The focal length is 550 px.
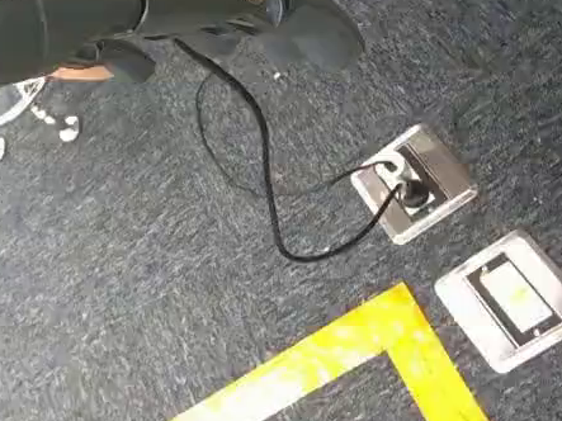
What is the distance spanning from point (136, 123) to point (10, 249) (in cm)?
36.5

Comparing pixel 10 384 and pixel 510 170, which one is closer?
pixel 510 170

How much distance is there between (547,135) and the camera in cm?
65.7

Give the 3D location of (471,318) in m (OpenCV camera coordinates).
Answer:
(0.214, 0.123, 0.643)

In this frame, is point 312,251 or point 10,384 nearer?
point 312,251

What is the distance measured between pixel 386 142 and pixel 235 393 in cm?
39.9

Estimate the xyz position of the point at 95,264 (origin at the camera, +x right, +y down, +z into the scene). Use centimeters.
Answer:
(-32.2, 9.4, 91.5)

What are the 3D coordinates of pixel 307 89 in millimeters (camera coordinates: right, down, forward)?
(37, -179, 810)

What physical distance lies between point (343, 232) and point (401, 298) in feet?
0.376

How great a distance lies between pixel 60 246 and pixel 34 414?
0.294 m

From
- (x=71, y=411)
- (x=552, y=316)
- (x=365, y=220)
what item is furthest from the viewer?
(x=71, y=411)

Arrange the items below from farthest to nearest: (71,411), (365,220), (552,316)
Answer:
(71,411), (365,220), (552,316)

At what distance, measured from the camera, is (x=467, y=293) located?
651mm

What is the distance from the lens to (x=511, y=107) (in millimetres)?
682

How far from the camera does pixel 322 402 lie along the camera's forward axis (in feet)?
2.276

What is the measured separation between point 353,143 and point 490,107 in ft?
0.572

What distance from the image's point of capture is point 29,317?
3.127ft

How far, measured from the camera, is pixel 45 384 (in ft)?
2.965

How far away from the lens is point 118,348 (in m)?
0.853

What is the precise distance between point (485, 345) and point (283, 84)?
456 mm

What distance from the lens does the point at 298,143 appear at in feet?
2.613

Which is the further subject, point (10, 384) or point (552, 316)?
point (10, 384)

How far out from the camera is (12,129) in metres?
1.093
